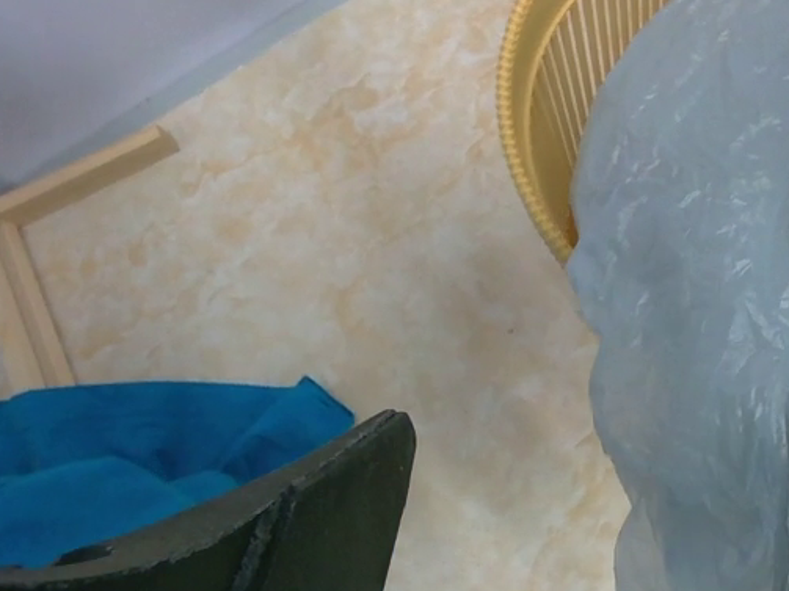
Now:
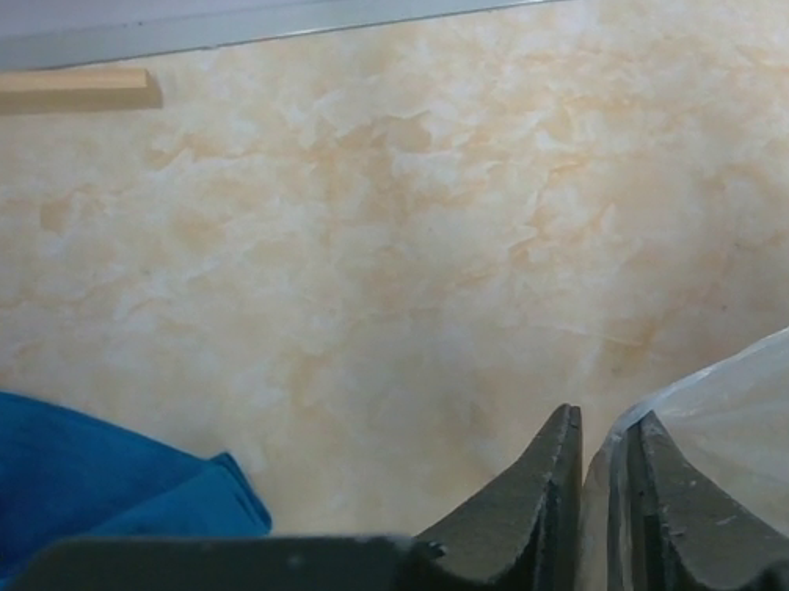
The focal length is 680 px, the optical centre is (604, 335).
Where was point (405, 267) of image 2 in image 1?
[391, 197]
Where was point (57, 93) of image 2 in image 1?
[107, 166]
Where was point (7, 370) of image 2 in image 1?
[145, 370]
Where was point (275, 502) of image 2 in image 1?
[352, 401]
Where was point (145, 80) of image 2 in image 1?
[158, 132]
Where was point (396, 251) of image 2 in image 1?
[380, 188]
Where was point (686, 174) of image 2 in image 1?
hidden
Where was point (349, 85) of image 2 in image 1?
[303, 78]
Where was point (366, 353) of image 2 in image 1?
[383, 272]
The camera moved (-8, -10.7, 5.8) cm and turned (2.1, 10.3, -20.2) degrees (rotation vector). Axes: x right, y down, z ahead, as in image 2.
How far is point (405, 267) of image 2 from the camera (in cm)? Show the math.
In image 1: (391, 197)
Lens distortion: small
Corrected for the turn = (391, 197) rotated by (-2.1, -10.3, 20.2) degrees = (315, 123)
Parallax in y = 123 - 267 = -144 px
Pixels from centre = 123 - 335 = -212 px
Depth = (focal length · move down - pixels from centre · move ahead) / parallax = (680 · (-10.7) - (-212) · 5.8) / (-144) = (-7276 - (-1229.6)) / (-144) = -6046.4 / (-144) = 42.0 cm
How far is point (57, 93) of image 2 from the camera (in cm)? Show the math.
In image 1: (107, 166)
Lens distortion: too large to triangulate
Depth ≈ 37.7 cm
